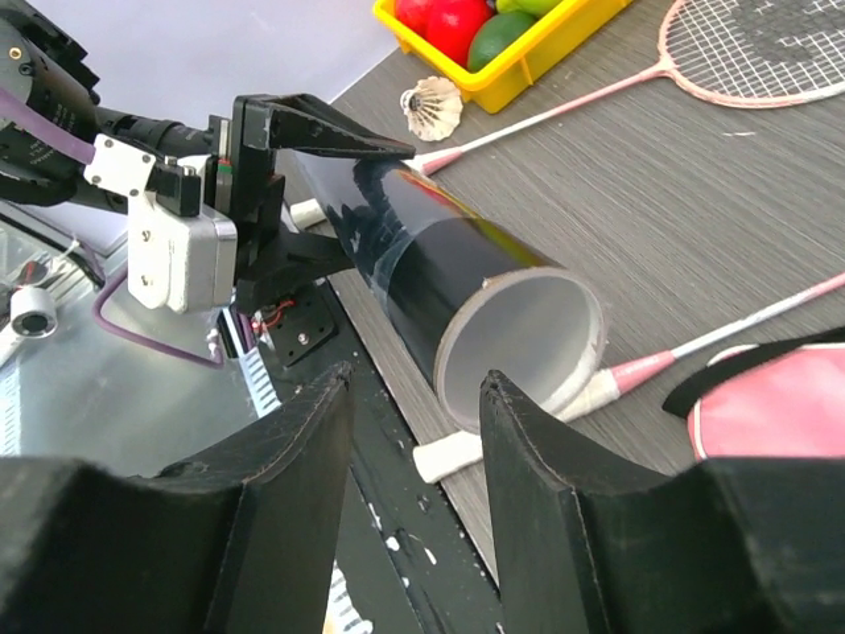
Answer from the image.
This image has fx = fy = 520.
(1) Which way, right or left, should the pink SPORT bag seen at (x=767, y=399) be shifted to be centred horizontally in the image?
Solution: left
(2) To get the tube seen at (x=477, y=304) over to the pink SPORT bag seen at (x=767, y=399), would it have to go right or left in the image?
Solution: right
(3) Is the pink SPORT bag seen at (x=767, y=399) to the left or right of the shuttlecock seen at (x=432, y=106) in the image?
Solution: right
